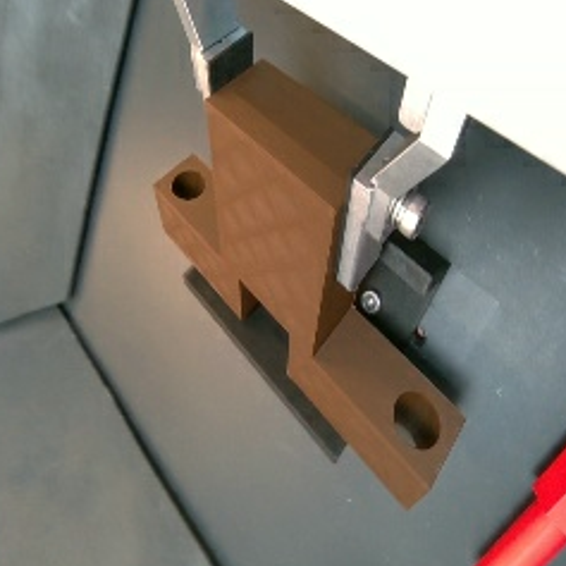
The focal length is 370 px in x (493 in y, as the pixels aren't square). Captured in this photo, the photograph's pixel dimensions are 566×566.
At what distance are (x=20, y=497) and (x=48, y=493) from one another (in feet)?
0.080

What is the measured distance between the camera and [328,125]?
129 millimetres

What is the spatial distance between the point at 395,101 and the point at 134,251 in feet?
0.725

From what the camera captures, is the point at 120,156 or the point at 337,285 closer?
the point at 337,285

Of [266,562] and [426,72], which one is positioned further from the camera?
[266,562]

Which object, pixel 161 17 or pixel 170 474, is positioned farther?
pixel 170 474

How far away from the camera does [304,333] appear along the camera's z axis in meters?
0.158

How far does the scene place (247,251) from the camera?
16.2 centimetres

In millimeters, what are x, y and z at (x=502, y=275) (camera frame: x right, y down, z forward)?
(100, -2, 173)

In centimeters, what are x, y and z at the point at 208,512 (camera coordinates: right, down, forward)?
(-5.8, 13.4, 28.7)

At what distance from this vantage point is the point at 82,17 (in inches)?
10.73

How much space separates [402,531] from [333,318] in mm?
111

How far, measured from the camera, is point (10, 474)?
1.011 ft

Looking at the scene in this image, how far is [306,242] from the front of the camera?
0.414ft

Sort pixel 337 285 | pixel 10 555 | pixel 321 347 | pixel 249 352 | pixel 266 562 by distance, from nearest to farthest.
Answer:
pixel 337 285
pixel 321 347
pixel 249 352
pixel 266 562
pixel 10 555

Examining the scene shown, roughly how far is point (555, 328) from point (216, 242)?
0.158 m

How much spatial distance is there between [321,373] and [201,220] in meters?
0.089

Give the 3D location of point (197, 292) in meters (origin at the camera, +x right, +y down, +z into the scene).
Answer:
(-0.052, 0.004, 0.223)

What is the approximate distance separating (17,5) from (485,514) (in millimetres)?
388

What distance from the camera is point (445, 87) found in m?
0.071

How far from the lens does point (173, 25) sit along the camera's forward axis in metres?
0.263

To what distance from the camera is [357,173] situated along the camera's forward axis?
0.363 feet

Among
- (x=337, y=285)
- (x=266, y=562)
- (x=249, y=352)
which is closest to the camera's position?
(x=337, y=285)
